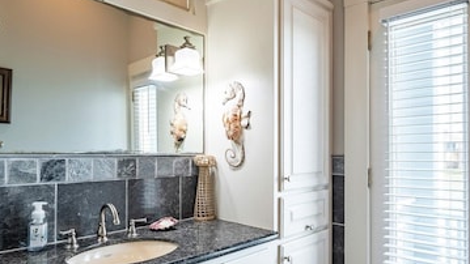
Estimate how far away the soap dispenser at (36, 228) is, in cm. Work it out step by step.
Edge pixels: (40, 200), (37, 250)
Actual span ~ 19.3 cm
Span in pixels = sqrt((40 - 37)**2 + (250 - 200)**2) = 50 px
Focal length ~ 330 px
Depth = focal length * actual span / span in pixels = 330 * 19.3 / 50 = 127.4 cm
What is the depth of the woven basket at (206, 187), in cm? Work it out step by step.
Edge pixels: (204, 155), (204, 220)
Actual span ~ 37.4 cm
Span in pixels = 220 - 155 = 65 px
Depth = focal length * actual span / span in pixels = 330 * 37.4 / 65 = 189.9 cm
